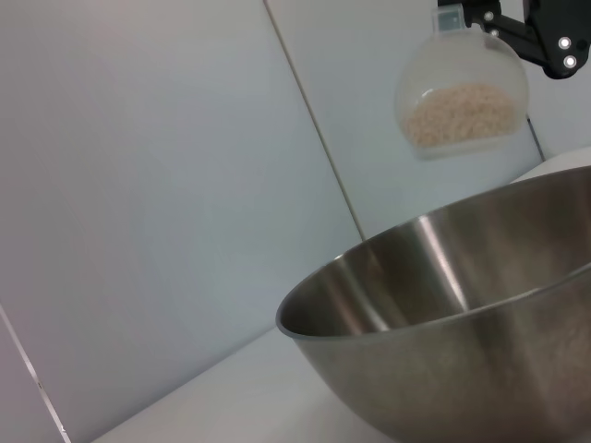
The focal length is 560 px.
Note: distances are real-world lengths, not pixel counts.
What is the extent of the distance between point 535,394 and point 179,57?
1.634ft

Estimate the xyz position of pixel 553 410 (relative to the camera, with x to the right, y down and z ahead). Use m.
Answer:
(0.104, 0.074, 0.225)

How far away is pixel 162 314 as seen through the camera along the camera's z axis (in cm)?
58.5

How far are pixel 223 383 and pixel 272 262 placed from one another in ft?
0.537

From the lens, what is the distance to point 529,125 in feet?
3.014

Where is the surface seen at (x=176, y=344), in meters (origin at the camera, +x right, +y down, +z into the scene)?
(-0.118, 0.127, 0.592)

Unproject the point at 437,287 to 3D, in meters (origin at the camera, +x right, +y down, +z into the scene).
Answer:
(0.103, 0.044, 0.392)

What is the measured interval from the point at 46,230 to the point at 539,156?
0.758 m

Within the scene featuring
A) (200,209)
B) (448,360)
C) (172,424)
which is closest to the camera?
(448,360)

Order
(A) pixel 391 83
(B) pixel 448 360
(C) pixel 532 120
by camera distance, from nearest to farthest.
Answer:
(B) pixel 448 360 → (A) pixel 391 83 → (C) pixel 532 120

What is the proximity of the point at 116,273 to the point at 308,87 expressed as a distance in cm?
31.7

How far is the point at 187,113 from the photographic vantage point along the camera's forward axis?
23.75 inches

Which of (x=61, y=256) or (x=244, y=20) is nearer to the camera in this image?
(x=61, y=256)

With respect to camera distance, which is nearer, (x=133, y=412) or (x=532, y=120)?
(x=133, y=412)

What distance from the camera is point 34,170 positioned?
1.721ft

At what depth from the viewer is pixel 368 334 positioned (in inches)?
9.15

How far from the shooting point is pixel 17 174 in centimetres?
51.7

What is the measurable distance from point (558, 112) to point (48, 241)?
2.498ft

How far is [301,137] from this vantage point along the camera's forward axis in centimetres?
67.9

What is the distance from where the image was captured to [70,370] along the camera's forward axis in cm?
53.8

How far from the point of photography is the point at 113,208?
0.561 metres

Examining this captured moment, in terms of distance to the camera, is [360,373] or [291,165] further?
[291,165]

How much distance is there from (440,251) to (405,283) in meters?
0.034
